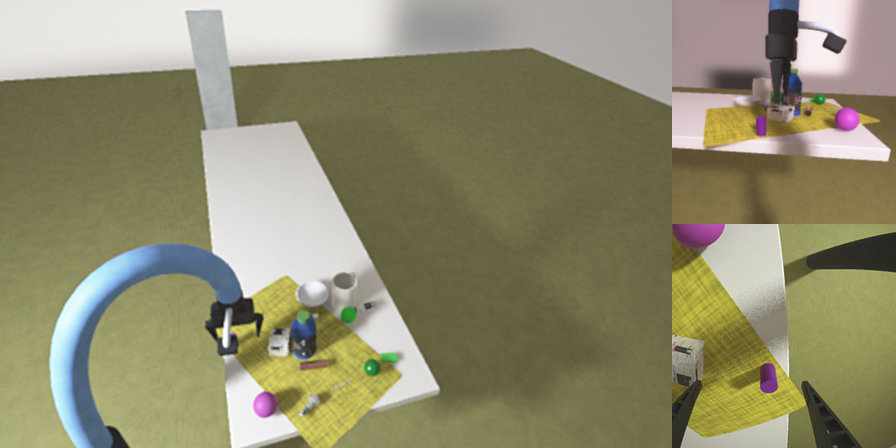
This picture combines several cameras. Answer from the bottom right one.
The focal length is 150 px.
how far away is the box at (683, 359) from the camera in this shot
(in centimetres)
about 15.3 centimetres
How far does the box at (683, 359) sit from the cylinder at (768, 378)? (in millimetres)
about 111 millimetres
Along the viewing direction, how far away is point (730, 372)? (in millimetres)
about 209 millimetres
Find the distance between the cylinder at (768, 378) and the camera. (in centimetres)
about 17.8 centimetres
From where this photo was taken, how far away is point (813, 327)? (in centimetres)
about 89.0 centimetres
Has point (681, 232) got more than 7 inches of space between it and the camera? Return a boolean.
false
